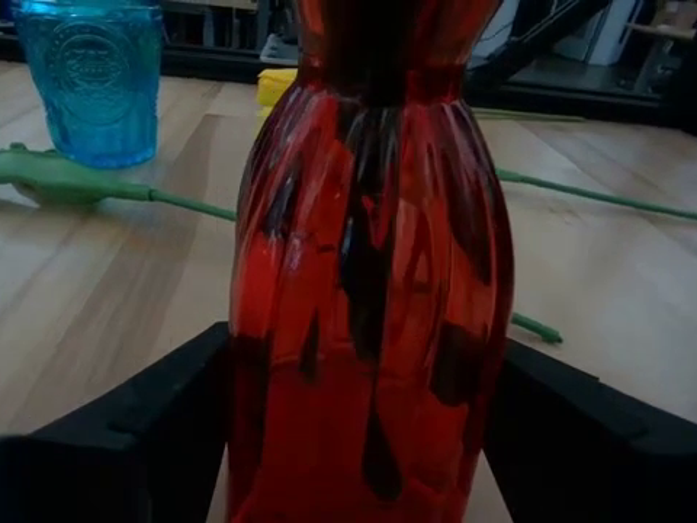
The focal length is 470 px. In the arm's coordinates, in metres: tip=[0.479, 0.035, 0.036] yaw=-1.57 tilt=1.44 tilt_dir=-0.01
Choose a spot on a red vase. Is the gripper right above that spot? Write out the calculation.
Red vase: at (371, 247)
Where the gripper would land: (341, 435)
Gap right in the picture ≈ -0.006 m, after correcting for the viewing angle (in raw pixels, the point is right of the landing spot)
Gap up in the picture ≈ -0.030 m, after correcting for the viewing angle (in raw pixels, the point is above the landing spot)
Picture right, in the arm's axes = (cos(yaw), sin(yaw)) = (cos(-1.57), sin(-1.57)) = (0.001, -1.000)
Picture up, in the arm's axes = (-sin(yaw), cos(yaw)) = (1.000, 0.001)
Move = gap right · picture right + gap up · picture up = -0.006 · (0.001, -1.000) + (-0.030) · (1.000, 0.001) = (-0.030, 0.006) m
New position = tip + move = (0.479, 0.035) + (-0.030, 0.006) = (0.449, 0.041) m
Length of the move = √((-0.030)² + 0.006²) = 0.031 m
Lined up (within 0.02 m)? 0.031 ≥ 0.02, so no
